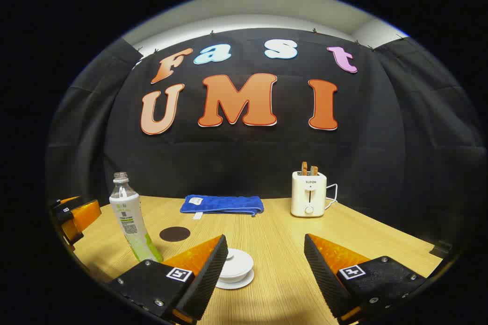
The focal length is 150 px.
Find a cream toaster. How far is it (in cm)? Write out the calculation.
Location: (309, 193)
Edges: (291, 189), (326, 190)
Apparent size = √((326 - 291)² + (190 - 189)²) = 35 px
True size ≈ 12.1 cm
Distance = focal length × true size / apparent size = 150 × 12.1 / 35 = 51.9 cm
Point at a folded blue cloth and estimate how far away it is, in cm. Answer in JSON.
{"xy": [222, 204], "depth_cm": 55.5}
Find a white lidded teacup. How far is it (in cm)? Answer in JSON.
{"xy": [235, 266], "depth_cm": 17.0}
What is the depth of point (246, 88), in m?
0.598
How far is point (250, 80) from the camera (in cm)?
58.9
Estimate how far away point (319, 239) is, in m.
0.121
